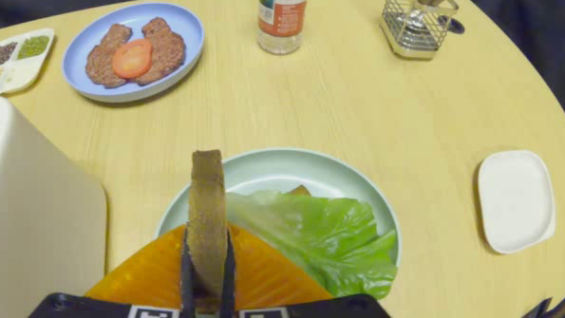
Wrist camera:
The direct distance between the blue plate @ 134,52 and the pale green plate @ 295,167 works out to 10.1in.
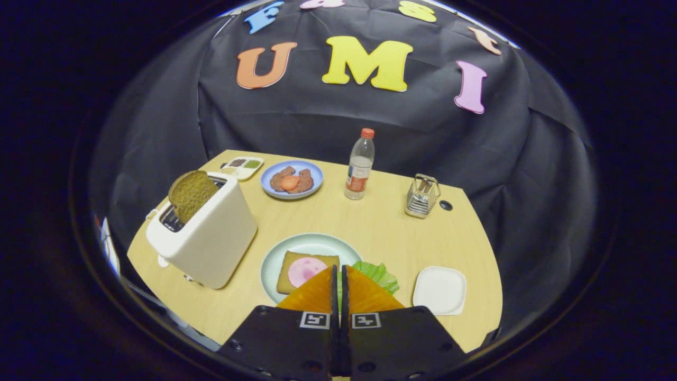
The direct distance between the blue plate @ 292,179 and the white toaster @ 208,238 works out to 13.7in.
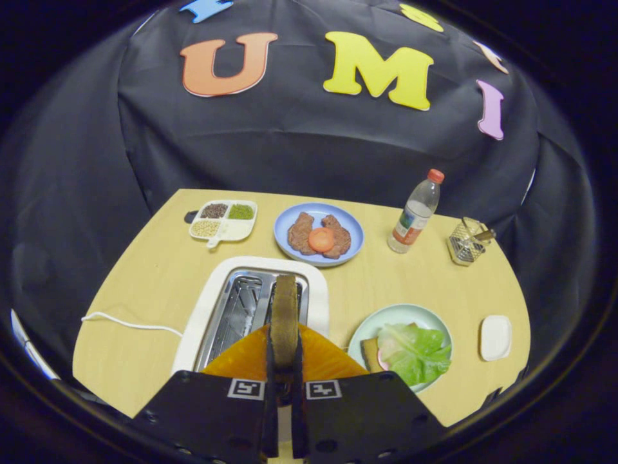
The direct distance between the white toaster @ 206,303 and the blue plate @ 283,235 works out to 11.7in.
